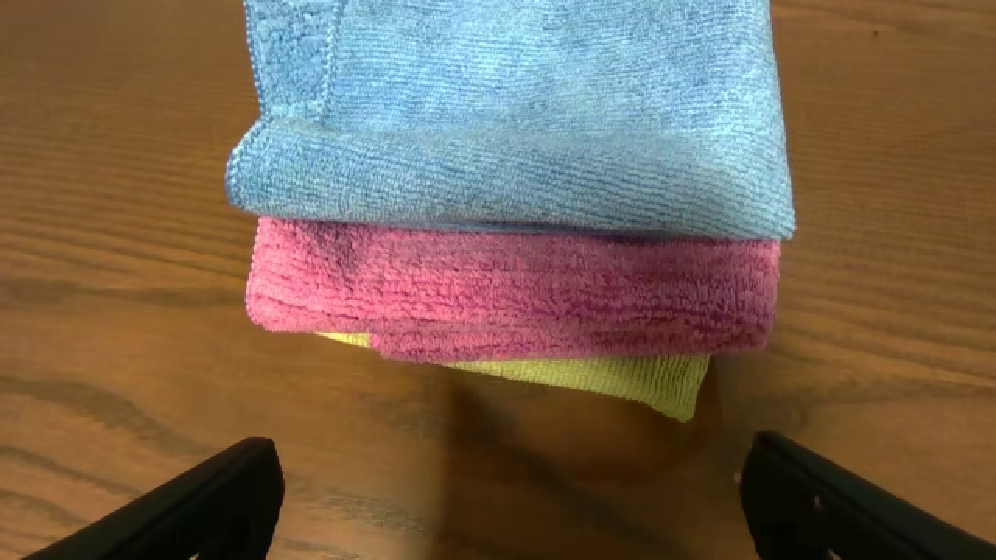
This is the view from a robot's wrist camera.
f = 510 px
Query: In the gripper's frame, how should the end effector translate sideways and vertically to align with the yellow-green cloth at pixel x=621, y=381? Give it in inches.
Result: right by 1.6 in / down by 1.2 in
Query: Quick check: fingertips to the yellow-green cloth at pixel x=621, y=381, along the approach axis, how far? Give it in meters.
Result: 0.063 m
